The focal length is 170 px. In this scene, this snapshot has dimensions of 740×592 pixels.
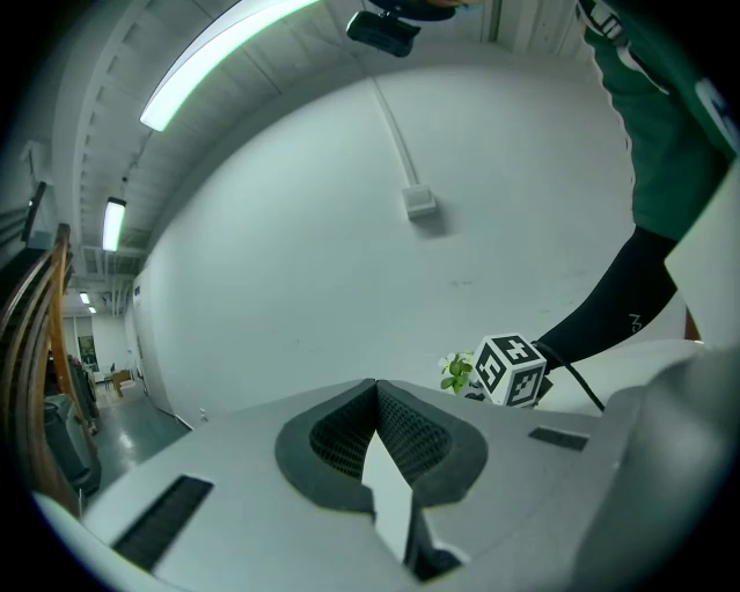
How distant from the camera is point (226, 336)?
0.776 m

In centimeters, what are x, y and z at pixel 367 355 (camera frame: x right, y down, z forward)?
(-0.8, 19.4, 56.0)

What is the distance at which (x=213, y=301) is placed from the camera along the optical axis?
0.806m

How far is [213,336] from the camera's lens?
2.685 ft

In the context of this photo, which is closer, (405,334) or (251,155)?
(405,334)

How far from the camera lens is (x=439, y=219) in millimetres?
488

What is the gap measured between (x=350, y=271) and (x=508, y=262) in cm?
49.5

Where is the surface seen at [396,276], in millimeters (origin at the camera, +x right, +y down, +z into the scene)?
(81, -60, 528)

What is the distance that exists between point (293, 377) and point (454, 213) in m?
0.833

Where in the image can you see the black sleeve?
(602, 326)

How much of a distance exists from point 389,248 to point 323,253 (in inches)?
9.17

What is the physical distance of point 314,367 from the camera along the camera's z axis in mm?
620

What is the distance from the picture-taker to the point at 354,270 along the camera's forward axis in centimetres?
56.5

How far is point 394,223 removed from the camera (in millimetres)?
526

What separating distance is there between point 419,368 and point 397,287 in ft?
0.865

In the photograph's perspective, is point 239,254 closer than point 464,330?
No

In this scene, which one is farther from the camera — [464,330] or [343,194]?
[343,194]

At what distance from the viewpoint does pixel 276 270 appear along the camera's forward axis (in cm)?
66.0
